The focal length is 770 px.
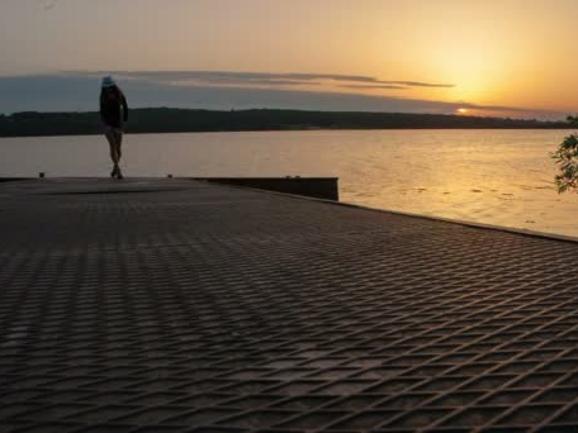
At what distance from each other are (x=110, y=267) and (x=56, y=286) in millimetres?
692

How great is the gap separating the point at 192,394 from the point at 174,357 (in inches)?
16.0

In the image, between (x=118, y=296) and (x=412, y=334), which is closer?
(x=412, y=334)

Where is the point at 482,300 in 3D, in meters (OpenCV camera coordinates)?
(0.78, 0.34, 3.14)

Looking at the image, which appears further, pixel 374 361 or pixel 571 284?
pixel 571 284

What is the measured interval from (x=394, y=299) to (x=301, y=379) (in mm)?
1181

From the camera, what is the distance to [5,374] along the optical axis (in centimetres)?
227

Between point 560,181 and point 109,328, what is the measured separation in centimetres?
2802

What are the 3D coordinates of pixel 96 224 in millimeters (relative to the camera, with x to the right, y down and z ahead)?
(-1800, 77, 7238)

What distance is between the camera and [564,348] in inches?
91.3

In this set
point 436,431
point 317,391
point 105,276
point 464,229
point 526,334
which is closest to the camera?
point 436,431

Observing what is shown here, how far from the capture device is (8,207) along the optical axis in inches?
384

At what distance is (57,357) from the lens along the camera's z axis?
2449 millimetres

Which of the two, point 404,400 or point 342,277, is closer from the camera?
point 404,400

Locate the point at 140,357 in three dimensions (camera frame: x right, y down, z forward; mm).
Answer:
(-466, 442, 2417)

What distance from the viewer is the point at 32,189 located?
14368 mm

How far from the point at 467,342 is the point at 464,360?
0.22m

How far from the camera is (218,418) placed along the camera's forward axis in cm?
180

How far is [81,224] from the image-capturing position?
23.9 ft

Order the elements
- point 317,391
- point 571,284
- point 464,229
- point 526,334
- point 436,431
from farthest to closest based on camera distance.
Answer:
point 464,229 > point 571,284 > point 526,334 > point 317,391 > point 436,431

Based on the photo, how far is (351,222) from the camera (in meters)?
7.02

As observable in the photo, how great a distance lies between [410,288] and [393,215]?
428 centimetres

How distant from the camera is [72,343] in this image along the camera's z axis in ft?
8.62
